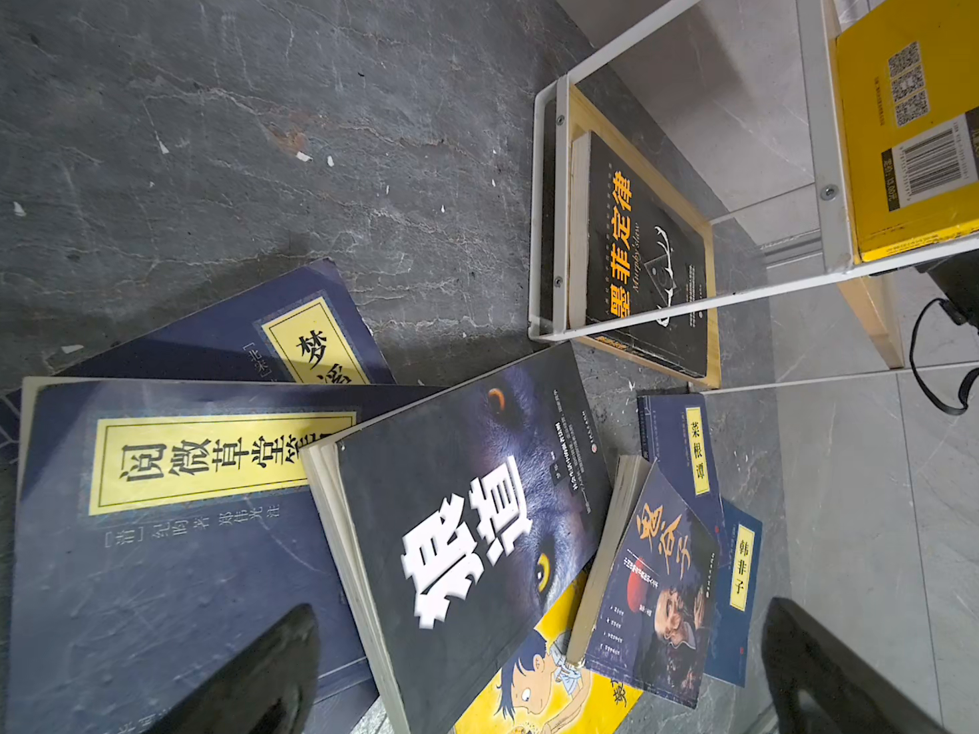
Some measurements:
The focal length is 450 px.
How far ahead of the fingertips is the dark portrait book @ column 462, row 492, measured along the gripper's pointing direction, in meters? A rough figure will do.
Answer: 0.13 m.
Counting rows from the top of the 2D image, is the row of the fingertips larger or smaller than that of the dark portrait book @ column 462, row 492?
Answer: Larger.
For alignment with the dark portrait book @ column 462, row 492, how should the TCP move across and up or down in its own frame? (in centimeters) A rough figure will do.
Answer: Left: 4 cm; down: 7 cm.
